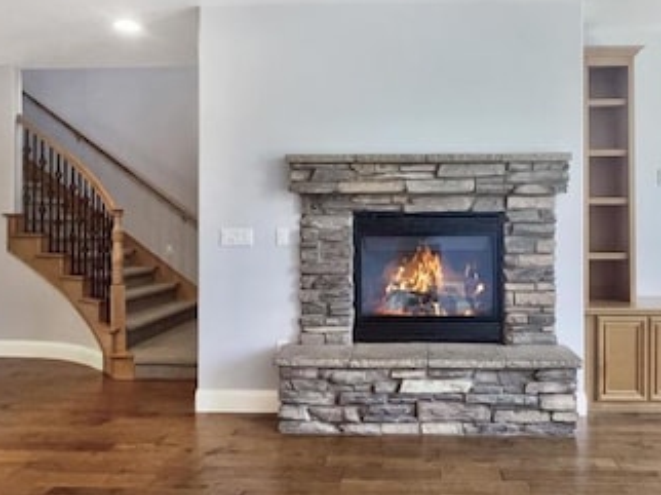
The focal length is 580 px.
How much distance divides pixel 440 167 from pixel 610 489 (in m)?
2.00

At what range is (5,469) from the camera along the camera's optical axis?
132 inches

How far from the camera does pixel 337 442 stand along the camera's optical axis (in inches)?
139

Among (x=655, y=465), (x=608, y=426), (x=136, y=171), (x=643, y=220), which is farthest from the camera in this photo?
(x=136, y=171)

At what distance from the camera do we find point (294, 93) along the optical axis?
152 inches

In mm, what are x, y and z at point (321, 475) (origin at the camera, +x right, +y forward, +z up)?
(-24, 3099, -1147)

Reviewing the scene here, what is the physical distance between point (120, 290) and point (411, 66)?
316cm

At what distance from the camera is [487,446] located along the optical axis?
3368 millimetres

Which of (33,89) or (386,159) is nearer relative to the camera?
(386,159)

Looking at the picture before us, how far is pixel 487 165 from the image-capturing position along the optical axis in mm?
3591

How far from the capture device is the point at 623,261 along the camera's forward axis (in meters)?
4.06

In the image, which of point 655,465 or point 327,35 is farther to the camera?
point 327,35

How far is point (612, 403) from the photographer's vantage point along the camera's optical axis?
3801 mm

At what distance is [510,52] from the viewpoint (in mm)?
3632

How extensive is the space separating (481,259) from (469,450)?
118cm

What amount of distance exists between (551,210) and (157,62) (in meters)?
3.95

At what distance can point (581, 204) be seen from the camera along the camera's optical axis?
3.64 m

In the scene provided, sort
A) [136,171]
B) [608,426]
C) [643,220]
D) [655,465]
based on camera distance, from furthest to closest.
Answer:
1. [136,171]
2. [643,220]
3. [608,426]
4. [655,465]

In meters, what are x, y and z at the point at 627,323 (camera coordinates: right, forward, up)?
(2.00, 3.75, -0.50)

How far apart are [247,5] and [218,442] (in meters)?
2.75

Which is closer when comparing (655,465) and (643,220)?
(655,465)

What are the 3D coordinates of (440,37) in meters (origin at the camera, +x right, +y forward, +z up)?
(0.73, 3.69, 1.39)

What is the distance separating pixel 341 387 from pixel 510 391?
40.0 inches
